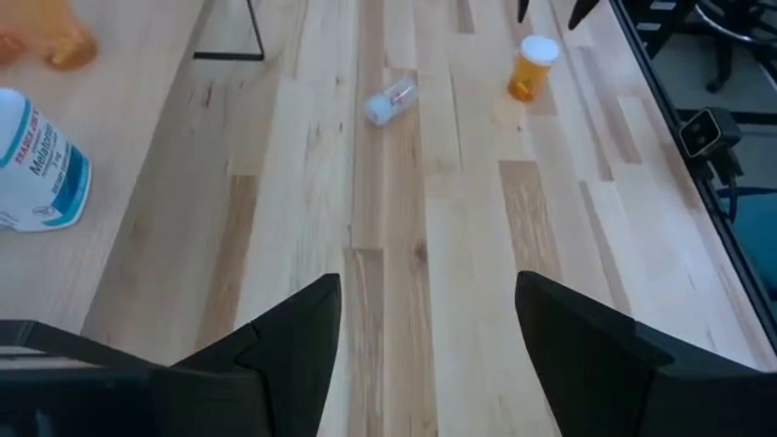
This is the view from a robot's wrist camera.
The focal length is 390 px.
Q: Which direction, as seen by the camera, would carry the orange bottle located at (41,26) toward the small white bottle located at (395,98) rather than away from it: right or left?
A: right
Q: To close the horizontal gap between the orange bottle located at (41,26) and the gripper by moving only the orange bottle located at (41,26), should it be shifted left or right?
A: right
Q: In a selfie-style mirrored version of this photo, is the white cap located at (540,50) on the right side?
A: no
Q: Suppose the picture is spun 180°: on which side of the small white bottle located at (395,98) does the white cap located at (540,50) land, right or left?
A: left
